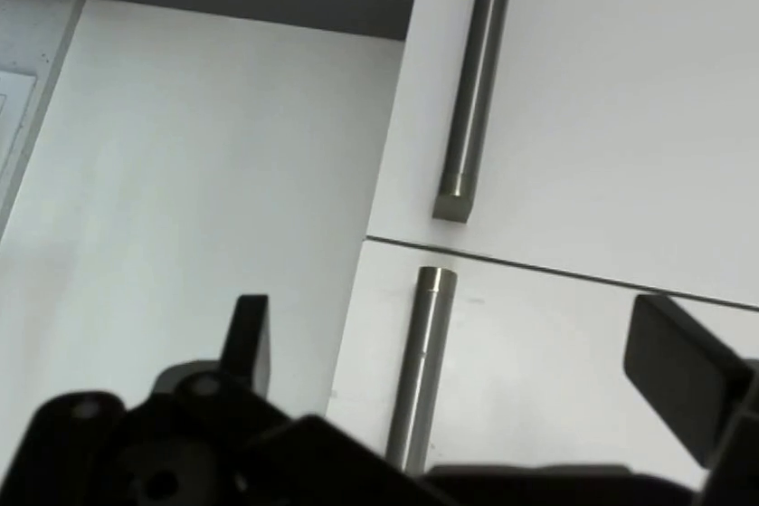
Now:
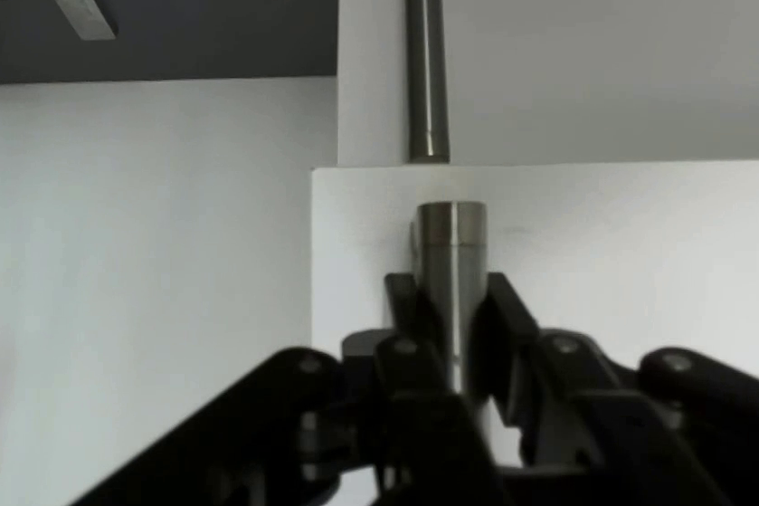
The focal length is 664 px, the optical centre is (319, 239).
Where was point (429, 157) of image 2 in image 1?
[455, 196]
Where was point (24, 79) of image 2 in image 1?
out of view
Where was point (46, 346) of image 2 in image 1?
[103, 253]
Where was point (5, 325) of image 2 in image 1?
[71, 227]
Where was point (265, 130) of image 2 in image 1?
[333, 86]
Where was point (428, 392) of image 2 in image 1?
on the gripper
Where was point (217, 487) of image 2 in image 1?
on the gripper
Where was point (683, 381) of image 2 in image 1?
on the gripper
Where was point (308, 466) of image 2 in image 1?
on the gripper
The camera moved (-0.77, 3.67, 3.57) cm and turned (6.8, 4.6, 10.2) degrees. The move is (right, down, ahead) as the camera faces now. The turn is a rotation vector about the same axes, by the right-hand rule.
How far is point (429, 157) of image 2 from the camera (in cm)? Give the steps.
Match in image 1: (455, 196)
Lens distortion: small
Corrected for the turn = (455, 196) rotated by (-6.8, -4.6, -10.2) degrees = (398, 256)
Shift in y = 256 - 157 = 99 px
Pixels from centre = 256 - 239 = 17 px
Depth = (focal length × move down - pixels from centre × move ahead) / shift = (664 × 3.67 - 17 × 3.57) / 99 = (2436.88 - 60.69) / 99 = 2376.19 / 99 = 24.0 cm
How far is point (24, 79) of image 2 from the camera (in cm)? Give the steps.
Match in image 1: out of view, so can't triangulate
Depth ≈ 69.6 cm
